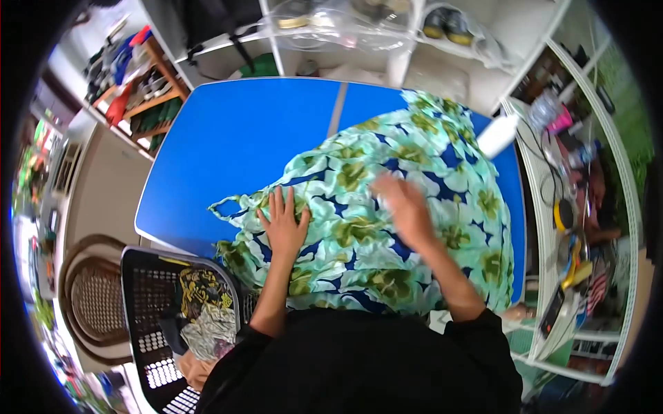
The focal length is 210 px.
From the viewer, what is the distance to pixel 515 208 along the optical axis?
1.497 feet

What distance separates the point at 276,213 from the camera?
17.06 inches

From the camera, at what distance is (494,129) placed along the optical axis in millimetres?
428

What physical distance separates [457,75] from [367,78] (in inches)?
16.84

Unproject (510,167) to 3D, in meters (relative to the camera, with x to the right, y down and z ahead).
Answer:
(0.539, -0.134, 0.483)

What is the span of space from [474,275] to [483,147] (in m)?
0.360

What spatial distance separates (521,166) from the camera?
18.70 inches

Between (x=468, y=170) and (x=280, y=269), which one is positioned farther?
(x=468, y=170)

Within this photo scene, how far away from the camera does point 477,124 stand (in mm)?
516

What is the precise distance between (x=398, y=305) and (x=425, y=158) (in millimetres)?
354

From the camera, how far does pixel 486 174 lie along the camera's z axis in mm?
460

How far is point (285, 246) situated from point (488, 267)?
0.484 metres

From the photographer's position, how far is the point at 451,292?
318mm

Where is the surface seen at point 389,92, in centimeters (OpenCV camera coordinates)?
(15.9, -36.0, 55.9)

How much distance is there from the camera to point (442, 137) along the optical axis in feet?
1.622

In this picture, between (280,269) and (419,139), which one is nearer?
(280,269)

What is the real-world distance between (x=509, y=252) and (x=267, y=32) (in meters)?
0.899

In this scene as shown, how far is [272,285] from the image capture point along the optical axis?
1.171 feet

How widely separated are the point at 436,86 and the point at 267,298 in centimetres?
97.9

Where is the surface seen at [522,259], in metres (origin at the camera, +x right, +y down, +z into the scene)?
(0.524, 0.140, 0.417)
